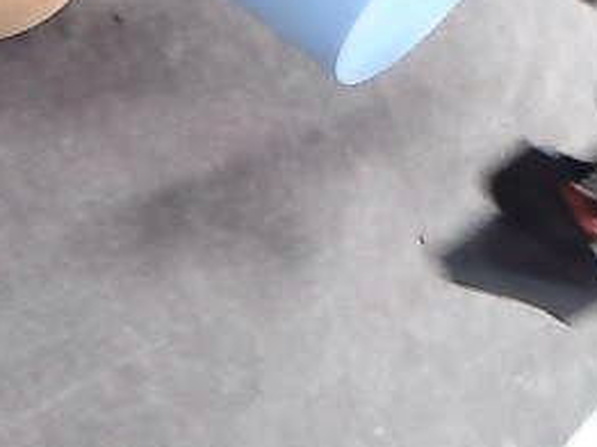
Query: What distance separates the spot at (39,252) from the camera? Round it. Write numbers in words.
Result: fourteen inches
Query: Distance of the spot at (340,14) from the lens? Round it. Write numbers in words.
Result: nine inches
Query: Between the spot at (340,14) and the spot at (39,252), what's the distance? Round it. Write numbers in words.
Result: six inches
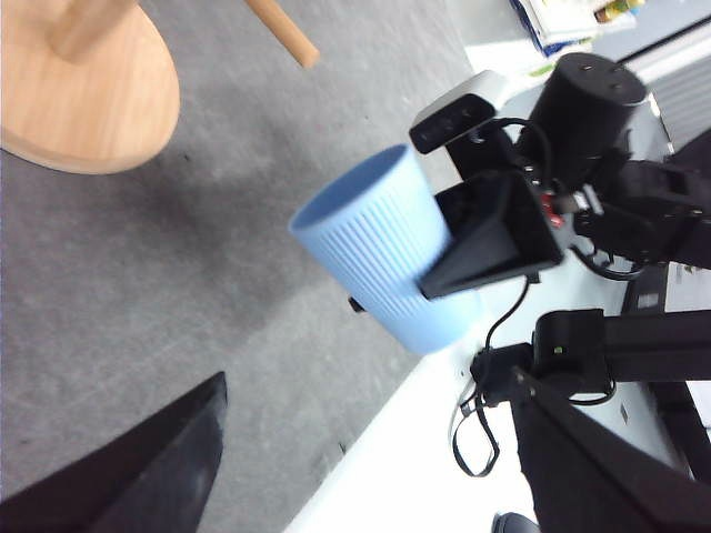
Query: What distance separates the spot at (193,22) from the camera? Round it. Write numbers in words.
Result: sixteen inches
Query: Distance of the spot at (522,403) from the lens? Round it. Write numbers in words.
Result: four inches
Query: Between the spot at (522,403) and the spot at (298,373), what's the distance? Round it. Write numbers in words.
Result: twelve inches
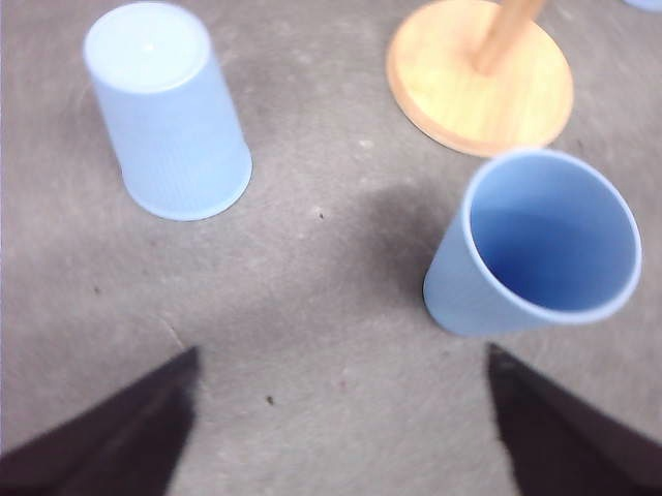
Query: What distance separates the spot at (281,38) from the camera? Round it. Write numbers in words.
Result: fifteen inches
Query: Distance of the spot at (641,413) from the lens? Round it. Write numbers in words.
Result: twelve inches
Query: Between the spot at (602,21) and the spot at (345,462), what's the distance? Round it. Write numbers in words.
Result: seventeen inches
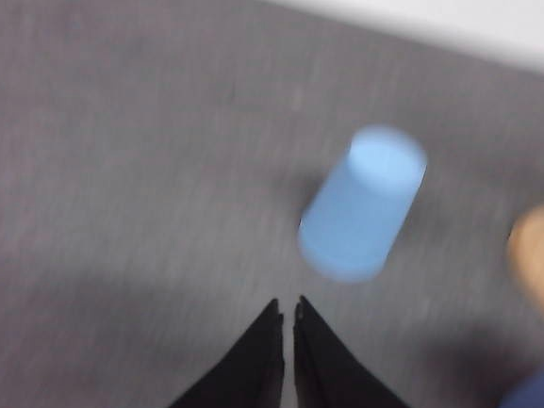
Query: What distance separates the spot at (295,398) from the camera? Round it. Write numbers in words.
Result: twelve inches
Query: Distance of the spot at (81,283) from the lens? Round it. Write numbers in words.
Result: thirteen inches
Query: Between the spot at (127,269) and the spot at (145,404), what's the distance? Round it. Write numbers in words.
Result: four inches
